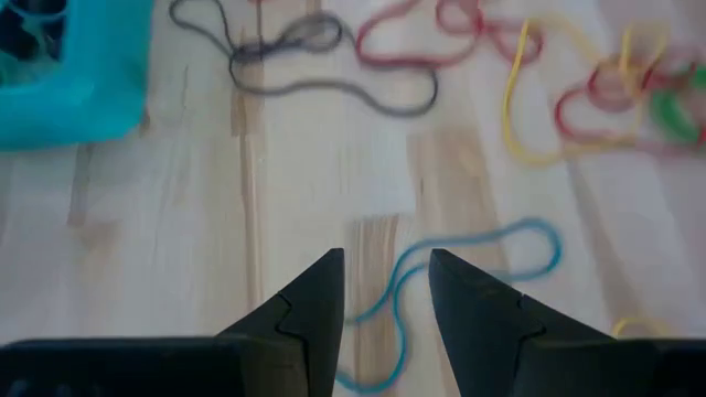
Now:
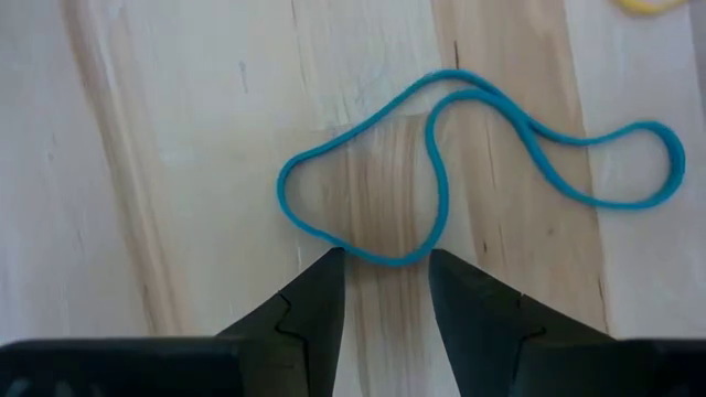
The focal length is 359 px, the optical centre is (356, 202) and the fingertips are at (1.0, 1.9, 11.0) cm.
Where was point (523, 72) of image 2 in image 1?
[460, 196]
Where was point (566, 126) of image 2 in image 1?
[487, 227]
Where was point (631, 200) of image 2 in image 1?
[532, 270]
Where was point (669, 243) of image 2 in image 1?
[559, 299]
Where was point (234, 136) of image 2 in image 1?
[307, 221]
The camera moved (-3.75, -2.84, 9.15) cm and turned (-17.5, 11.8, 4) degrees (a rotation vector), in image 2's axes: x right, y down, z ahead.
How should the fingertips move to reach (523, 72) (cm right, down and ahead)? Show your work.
Same point in image 1: (460, 196)
Lens distortion: small
With the camera's turn undone = (460, 196) rotated by (17.5, -11.8, -4) degrees = (382, 79)
Shift in x = 382 - 523 = -141 px
Pixels from centre = 382 - 356 = 26 px
Depth = (focal length * move right - pixels from centre * move ahead) / shift = (359 * (-3.75) - 26 * 9.15) / (-141) = (-1346.25 - 237.9) / (-141) = -1584.15 / (-141) = 11.2 cm
Right of the camera = (x - centre x) * depth / focal length = (523 - 356) * 11.2 / 359 = 5.2 cm
Down from the camera = (y - centre y) * depth / focal length = (72 - 202) * 11.2 / 359 = -4.1 cm
From the fingertips = (right, down, depth) - fingertips = (5.2, -4.1, 11.2) - (1.0, 1.9, 11.0) = (4.2, -6.0, 0.2) cm
Between the fingers? no
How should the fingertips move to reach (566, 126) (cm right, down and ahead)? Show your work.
Same point in image 1: (487, 227)
Lens distortion: small
With the camera's turn undone = (487, 227) rotated by (17.5, -11.8, -4) degrees = (408, 110)
Shift in x = 408 - 566 = -158 px
Pixels from centre = 408 - 356 = 52 px
Depth = (focal length * move right - pixels from centre * move ahead) / shift = (359 * (-3.75) - 52 * 9.15) / (-158) = (-1346.25 - 475.8) / (-158) = -1822.05 / (-158) = 11.5 cm
Right of the camera = (x - centre x) * depth / focal length = (566 - 356) * 11.5 / 359 = 6.7 cm
Down from the camera = (y - centre y) * depth / focal length = (126 - 202) * 11.5 / 359 = -2.4 cm
From the fingertips = (right, down, depth) - fingertips = (6.7, -2.4, 11.5) - (1.0, 1.9, 11.0) = (5.7, -4.3, 0.5) cm
Between the fingers? no
